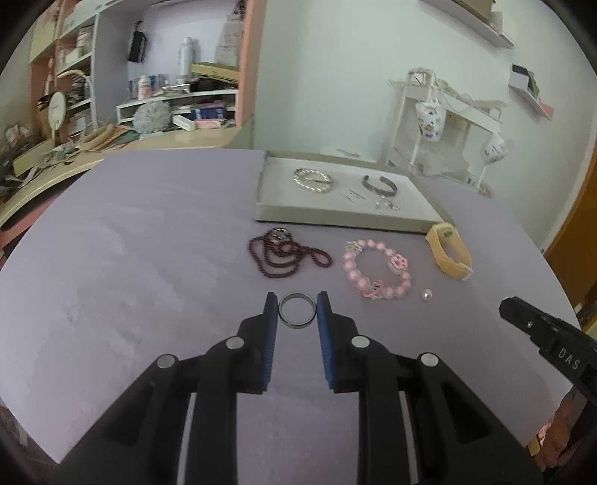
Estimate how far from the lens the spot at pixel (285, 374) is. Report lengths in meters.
0.147
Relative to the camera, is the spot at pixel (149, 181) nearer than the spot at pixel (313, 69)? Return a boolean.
True
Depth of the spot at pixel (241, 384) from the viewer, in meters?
0.061
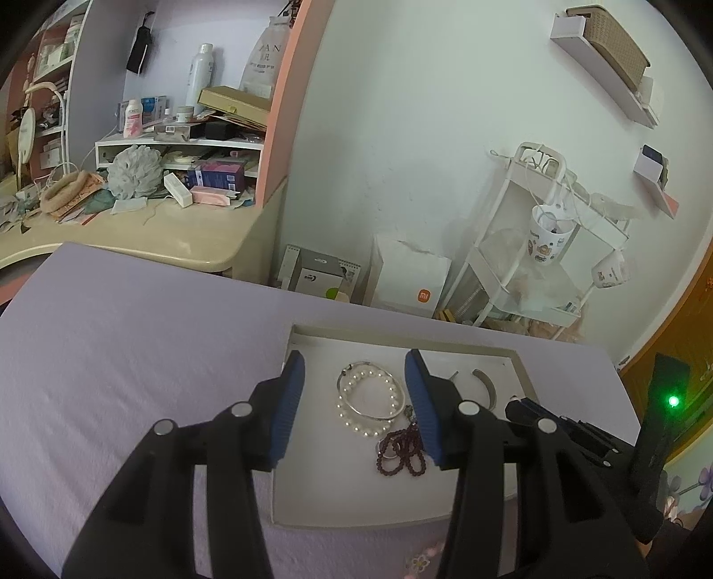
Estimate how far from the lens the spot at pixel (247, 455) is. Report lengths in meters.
0.062
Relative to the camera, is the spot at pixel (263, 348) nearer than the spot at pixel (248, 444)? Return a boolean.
False
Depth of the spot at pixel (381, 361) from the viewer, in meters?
0.278
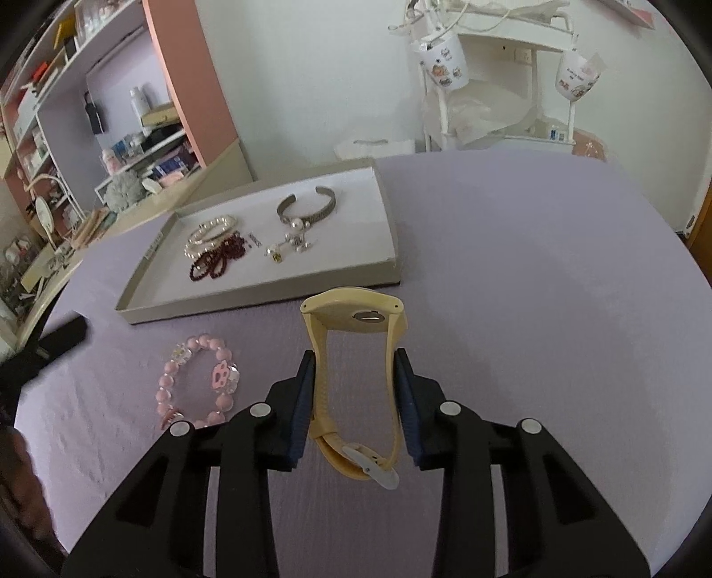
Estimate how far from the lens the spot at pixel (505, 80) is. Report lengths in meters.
0.562
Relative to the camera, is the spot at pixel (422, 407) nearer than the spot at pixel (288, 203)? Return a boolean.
True
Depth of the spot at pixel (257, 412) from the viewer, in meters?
0.074
